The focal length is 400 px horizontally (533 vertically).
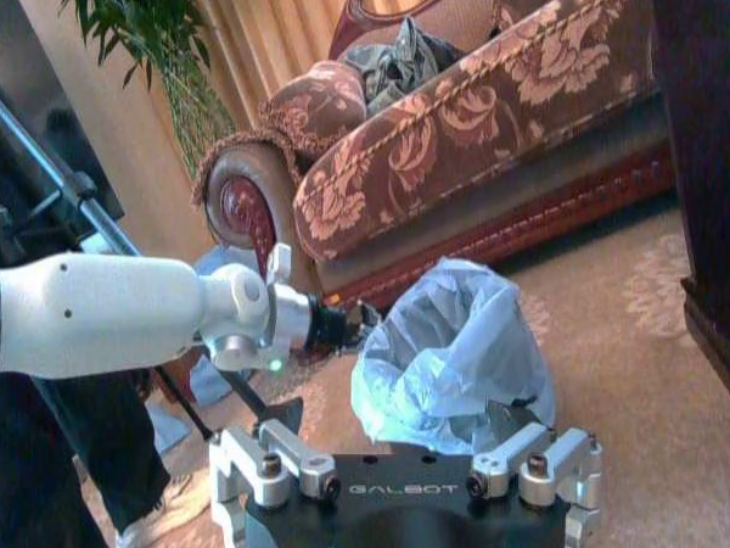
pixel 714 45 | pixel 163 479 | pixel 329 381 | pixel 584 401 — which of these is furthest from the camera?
pixel 329 381

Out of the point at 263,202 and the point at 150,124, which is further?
the point at 150,124

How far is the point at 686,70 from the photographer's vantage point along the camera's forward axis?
56.8cm

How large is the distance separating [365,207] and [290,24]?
179.1cm

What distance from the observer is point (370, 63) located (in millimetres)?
1742

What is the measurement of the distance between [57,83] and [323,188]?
1.883m

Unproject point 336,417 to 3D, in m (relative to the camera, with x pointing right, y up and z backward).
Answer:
(-0.076, -0.286, -1.057)

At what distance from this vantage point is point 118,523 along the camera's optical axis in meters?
1.004

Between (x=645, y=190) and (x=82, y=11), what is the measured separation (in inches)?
99.65

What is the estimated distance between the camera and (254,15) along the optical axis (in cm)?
253.1

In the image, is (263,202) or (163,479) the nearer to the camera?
(163,479)

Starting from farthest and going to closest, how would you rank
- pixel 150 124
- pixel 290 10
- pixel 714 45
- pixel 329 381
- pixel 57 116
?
pixel 150 124 → pixel 290 10 → pixel 57 116 → pixel 329 381 → pixel 714 45

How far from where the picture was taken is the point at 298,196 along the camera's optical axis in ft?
3.800

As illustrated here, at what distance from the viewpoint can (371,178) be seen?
1056 mm

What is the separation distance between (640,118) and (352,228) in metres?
0.721

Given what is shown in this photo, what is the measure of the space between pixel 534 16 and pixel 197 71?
179.1cm

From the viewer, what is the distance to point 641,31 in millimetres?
797

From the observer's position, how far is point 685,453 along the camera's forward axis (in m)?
0.540

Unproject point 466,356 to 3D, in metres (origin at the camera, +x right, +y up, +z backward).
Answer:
(0.112, -0.068, -0.433)

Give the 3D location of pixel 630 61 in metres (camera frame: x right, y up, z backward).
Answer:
(0.548, 0.328, -0.810)

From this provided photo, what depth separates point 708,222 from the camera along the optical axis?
0.615 metres

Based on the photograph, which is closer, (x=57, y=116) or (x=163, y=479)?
(x=163, y=479)

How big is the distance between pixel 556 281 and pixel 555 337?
19.2 centimetres
